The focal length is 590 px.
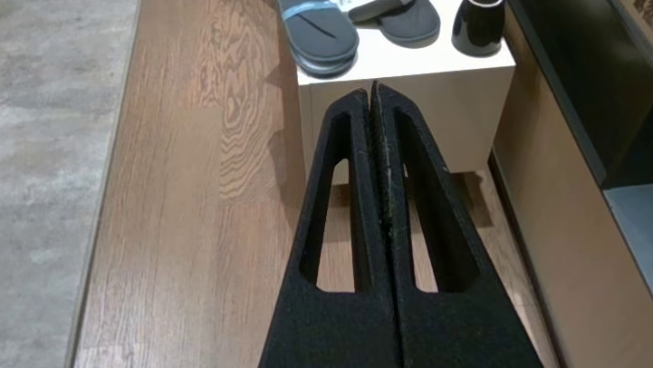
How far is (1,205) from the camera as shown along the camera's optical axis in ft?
4.376

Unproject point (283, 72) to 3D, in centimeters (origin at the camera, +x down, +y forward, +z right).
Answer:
(-31.3, 159.3, -13.0)

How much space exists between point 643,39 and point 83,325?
1.106 m

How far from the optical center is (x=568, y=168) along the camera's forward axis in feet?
3.310

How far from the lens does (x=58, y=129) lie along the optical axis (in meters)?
1.471

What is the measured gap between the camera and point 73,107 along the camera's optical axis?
1520mm

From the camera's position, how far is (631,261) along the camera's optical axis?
2.787ft

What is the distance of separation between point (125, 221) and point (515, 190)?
33.87 inches

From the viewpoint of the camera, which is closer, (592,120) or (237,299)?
(592,120)

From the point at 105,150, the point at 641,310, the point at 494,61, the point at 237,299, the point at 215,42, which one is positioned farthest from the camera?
the point at 215,42

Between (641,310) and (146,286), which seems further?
(146,286)

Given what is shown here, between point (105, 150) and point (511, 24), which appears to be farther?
point (105, 150)

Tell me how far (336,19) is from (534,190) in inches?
20.12

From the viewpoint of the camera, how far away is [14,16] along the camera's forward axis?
1753mm

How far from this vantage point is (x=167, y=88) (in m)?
1.564

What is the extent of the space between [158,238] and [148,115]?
0.384 metres

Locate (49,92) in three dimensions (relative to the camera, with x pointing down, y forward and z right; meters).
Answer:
(-0.253, 1.554, -0.765)

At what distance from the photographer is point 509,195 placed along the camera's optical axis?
4.233 ft

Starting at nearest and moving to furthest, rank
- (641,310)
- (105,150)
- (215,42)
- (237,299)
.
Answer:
(641,310) → (237,299) → (105,150) → (215,42)

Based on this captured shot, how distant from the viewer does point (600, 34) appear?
34.92 inches

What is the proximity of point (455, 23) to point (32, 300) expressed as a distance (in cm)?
100.1

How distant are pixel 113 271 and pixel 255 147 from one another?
0.437 metres

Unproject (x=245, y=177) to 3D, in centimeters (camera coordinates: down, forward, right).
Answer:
(-2.2, 138.6, -19.9)
